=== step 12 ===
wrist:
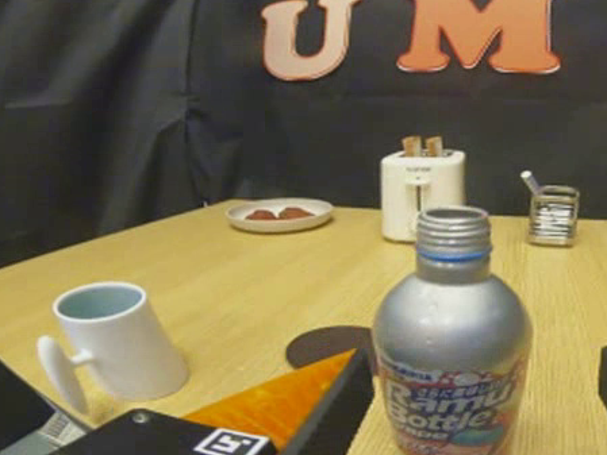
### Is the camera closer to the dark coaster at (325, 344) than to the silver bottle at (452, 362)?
no

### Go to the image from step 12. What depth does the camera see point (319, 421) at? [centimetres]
about 10.8 centimetres

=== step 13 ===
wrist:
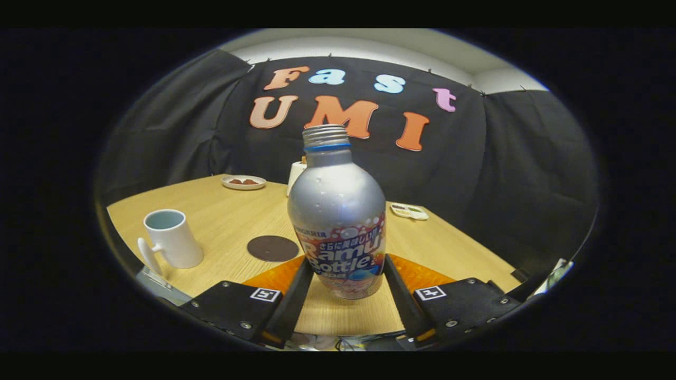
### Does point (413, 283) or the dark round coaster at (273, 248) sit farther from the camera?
the dark round coaster at (273, 248)

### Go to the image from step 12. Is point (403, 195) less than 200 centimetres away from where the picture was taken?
yes

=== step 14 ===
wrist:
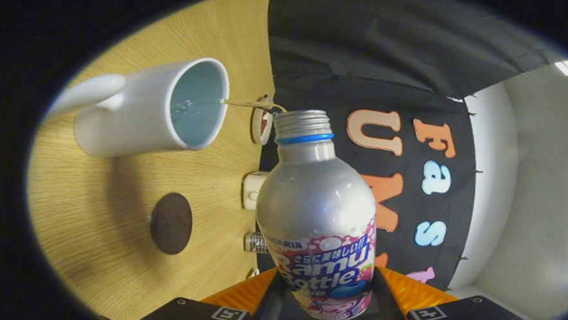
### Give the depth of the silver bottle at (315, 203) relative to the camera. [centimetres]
about 8.6 centimetres

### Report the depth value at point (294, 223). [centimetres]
about 8.7 centimetres

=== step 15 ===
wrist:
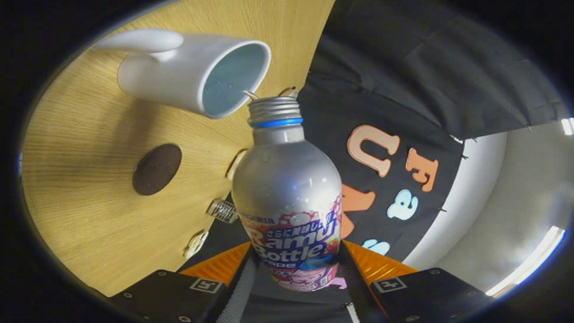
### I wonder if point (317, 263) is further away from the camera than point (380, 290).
yes

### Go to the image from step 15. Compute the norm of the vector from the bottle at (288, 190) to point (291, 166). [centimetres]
about 1.4 centimetres

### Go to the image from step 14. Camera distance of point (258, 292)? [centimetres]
about 9.6 centimetres

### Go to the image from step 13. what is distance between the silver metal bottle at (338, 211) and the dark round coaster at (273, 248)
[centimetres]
about 22.7 centimetres

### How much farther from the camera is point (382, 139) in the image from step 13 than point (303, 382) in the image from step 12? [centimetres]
68.8 centimetres

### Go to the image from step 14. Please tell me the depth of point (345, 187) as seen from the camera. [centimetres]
about 9.1 centimetres

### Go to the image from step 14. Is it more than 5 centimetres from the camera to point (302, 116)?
yes

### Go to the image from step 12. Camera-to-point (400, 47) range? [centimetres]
about 85.8 centimetres

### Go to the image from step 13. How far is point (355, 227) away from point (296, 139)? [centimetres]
about 86.7 centimetres

